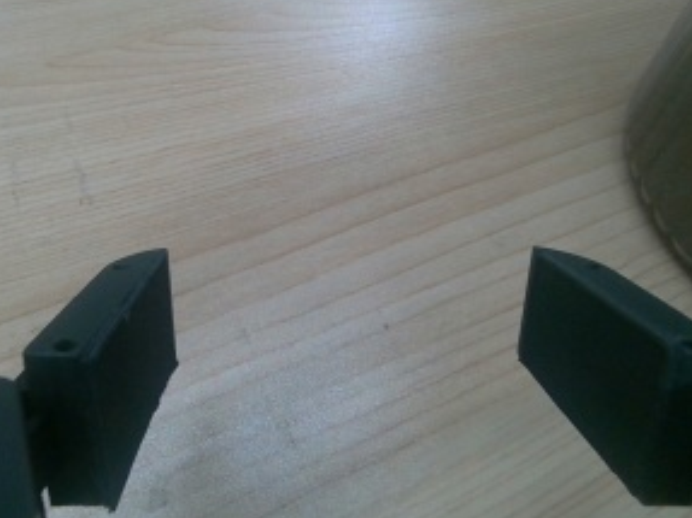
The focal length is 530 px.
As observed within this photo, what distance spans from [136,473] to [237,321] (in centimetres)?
4.6

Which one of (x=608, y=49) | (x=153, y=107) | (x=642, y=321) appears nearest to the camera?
(x=642, y=321)

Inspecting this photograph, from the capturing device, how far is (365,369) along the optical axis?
145 mm

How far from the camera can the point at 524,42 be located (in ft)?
0.756

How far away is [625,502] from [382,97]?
5.85 inches

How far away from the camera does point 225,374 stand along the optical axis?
0.138 metres

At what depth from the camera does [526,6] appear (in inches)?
9.63

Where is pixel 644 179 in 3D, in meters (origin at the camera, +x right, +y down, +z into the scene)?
(0.102, -0.027, 0.189)

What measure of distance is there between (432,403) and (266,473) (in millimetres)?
47

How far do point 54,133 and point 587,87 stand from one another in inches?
8.06

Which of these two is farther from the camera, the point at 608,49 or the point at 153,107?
the point at 608,49

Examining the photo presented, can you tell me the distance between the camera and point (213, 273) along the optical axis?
15.3 cm

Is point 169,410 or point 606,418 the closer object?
point 606,418

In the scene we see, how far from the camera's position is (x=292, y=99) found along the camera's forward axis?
194mm

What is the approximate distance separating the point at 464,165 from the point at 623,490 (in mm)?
108

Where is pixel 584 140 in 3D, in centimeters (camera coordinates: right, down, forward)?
(8.8, -4.4, 20.3)

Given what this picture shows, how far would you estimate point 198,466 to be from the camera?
0.126 meters

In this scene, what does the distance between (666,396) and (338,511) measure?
80 mm

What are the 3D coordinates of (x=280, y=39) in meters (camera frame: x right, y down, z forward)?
(-0.027, -0.090, 0.211)

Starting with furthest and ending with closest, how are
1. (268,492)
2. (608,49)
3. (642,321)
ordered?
(608,49) → (268,492) → (642,321)

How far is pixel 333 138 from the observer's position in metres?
0.187

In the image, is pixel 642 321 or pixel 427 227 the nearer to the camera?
pixel 642 321

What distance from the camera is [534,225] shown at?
179 mm
